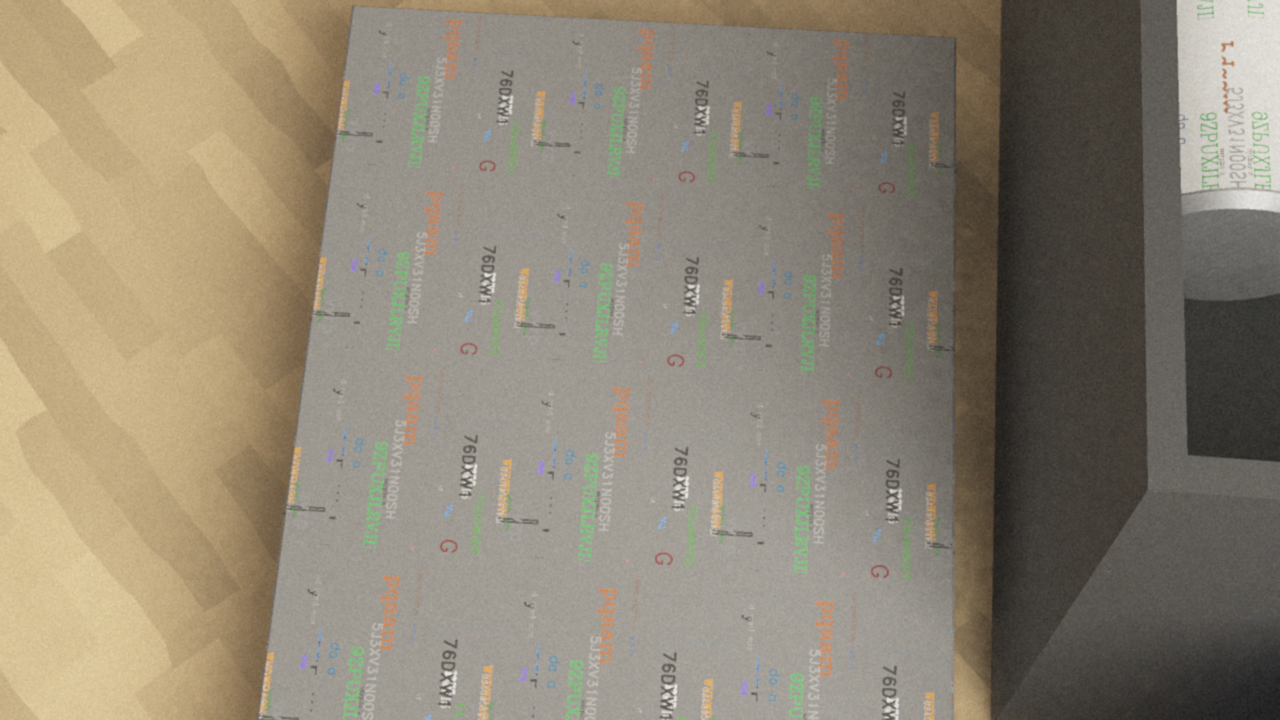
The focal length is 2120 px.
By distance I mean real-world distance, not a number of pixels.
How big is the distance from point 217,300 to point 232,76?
86mm

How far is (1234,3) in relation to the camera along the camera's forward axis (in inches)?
26.14

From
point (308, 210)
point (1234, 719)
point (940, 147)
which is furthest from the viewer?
point (308, 210)

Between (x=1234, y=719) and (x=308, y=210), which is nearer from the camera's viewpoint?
(x=1234, y=719)

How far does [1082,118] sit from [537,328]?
6.96 inches

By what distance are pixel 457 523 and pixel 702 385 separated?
84 millimetres

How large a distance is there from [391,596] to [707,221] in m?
0.152

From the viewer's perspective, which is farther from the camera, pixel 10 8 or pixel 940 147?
pixel 10 8

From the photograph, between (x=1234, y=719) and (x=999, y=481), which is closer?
(x=1234, y=719)

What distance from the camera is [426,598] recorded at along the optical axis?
0.609 meters

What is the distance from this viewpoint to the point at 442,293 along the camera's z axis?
0.647 m

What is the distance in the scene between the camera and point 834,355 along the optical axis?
2.096ft

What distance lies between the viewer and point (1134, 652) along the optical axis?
56.2 cm

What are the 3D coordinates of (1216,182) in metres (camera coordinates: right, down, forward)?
(0.174, -0.054, 0.641)

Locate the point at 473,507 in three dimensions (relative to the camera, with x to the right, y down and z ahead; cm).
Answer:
(-4.9, 4.3, 62.0)

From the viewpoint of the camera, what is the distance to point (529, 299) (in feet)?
2.120

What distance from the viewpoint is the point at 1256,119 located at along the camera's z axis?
64.7 cm

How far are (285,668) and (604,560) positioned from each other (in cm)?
9.6

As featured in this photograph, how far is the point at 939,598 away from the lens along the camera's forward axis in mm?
609

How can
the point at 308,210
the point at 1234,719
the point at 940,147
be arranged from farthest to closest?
the point at 308,210 > the point at 940,147 > the point at 1234,719

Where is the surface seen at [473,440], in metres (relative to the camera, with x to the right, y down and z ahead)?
(-0.049, 0.024, 0.628)

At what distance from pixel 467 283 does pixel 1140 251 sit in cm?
23.9

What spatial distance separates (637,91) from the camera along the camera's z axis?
67.5 cm
